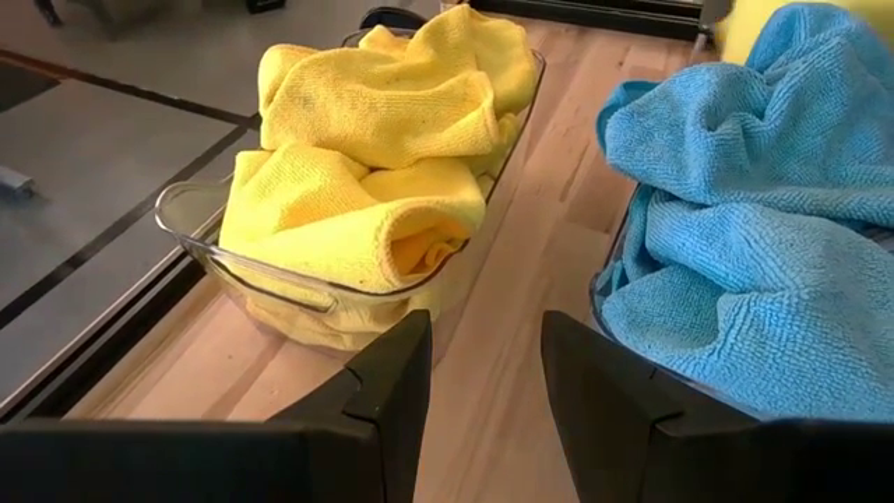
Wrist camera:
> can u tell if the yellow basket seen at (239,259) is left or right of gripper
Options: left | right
left
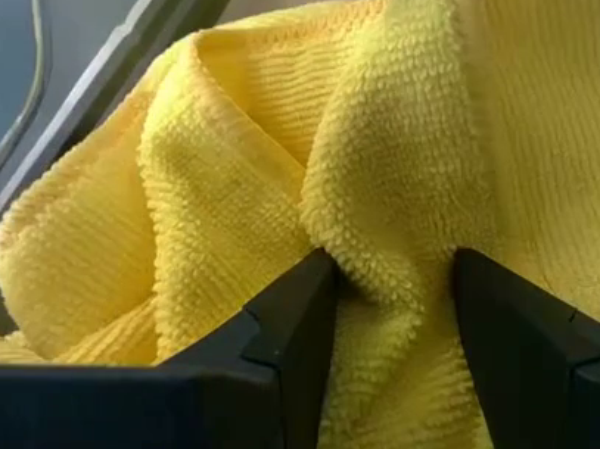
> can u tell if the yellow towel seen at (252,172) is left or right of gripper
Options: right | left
left
